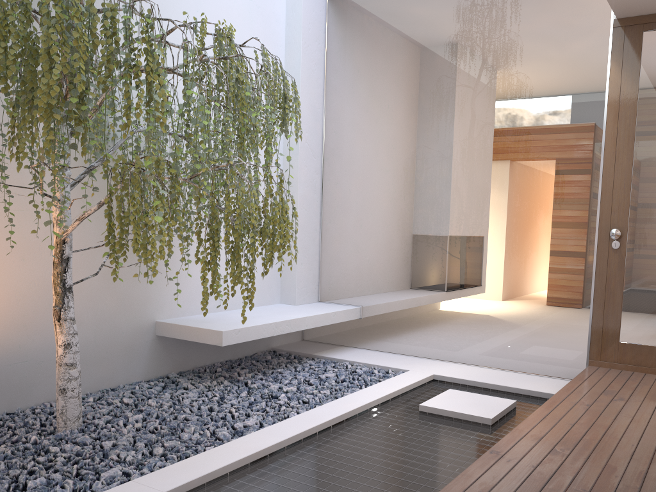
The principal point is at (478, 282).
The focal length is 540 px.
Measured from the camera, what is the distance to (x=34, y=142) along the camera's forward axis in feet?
6.65

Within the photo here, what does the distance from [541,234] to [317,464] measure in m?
2.30

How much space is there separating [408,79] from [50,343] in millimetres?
3112

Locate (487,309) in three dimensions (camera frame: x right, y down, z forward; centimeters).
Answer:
(7, 21, 432)

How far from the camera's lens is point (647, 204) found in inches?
148

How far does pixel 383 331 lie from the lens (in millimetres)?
4773

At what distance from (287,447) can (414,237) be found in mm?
2214

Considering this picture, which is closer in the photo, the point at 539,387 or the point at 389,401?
the point at 389,401

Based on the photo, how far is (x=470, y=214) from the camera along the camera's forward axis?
14.2ft

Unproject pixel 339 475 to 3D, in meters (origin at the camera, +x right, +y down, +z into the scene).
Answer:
(-0.63, 0.89, 2.49)

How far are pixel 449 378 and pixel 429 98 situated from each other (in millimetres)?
2283

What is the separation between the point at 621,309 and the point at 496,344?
1.03 meters

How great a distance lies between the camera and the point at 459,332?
4447 mm

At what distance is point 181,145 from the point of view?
3580mm

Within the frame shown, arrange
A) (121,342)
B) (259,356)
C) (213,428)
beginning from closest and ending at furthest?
(213,428), (121,342), (259,356)

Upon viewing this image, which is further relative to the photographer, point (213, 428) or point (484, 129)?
point (484, 129)

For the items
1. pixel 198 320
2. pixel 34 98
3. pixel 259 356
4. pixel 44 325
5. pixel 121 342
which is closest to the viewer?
pixel 34 98

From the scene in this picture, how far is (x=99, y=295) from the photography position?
3486 millimetres

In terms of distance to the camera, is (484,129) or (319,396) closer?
(319,396)

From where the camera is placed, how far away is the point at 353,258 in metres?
4.87

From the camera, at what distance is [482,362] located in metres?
4.37

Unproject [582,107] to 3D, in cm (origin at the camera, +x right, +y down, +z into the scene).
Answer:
(72, -126, 390)

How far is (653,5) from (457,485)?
3.19 metres
